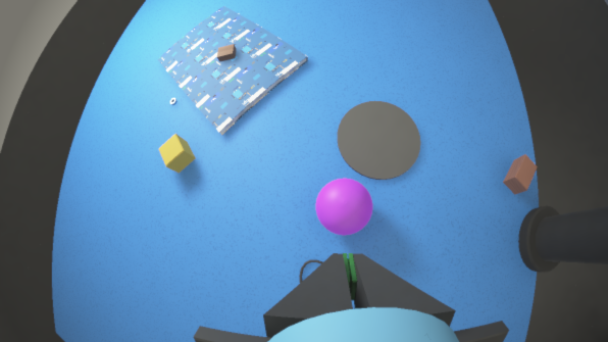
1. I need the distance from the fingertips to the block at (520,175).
0.27 m
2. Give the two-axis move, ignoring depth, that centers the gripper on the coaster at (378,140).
right 0.05 m, then up 0.05 m
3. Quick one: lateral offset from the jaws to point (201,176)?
left 0.17 m
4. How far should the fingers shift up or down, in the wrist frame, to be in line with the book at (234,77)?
up 0.14 m
